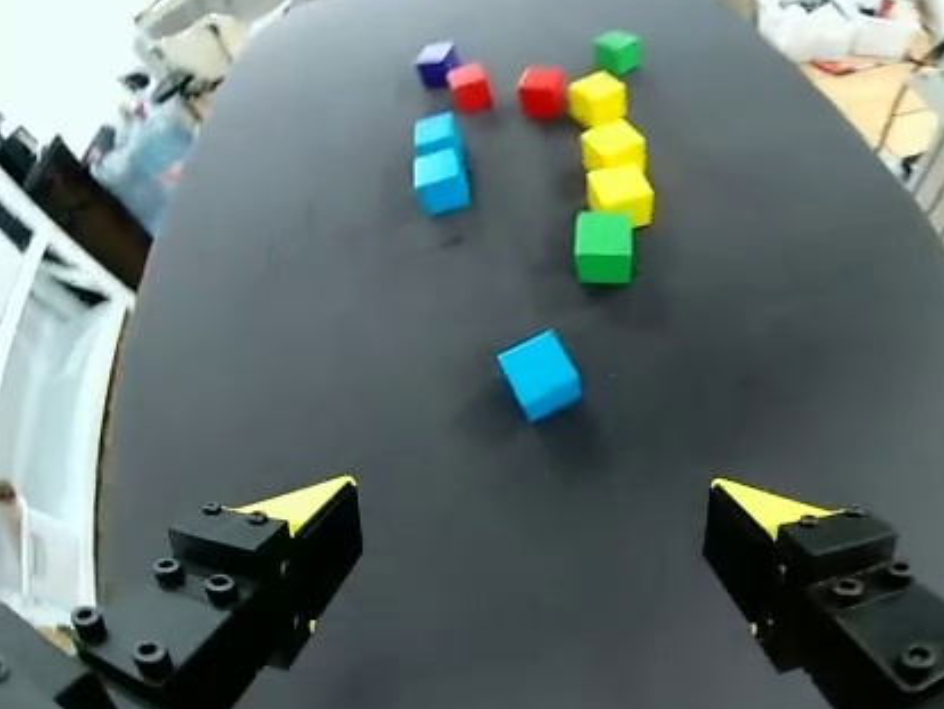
1. Depth reading at the yellow cube at (623, 188)?
11.0 inches.
2. Could you tell me the width of the green cube at (603, 233)?
1.2 inches.
3. Could you tell me the width of the blue cube at (541, 375)?
1.2 inches.
4. Which is at less depth: the blue cube at (541, 375) or the green cube at (603, 233)?
The blue cube.
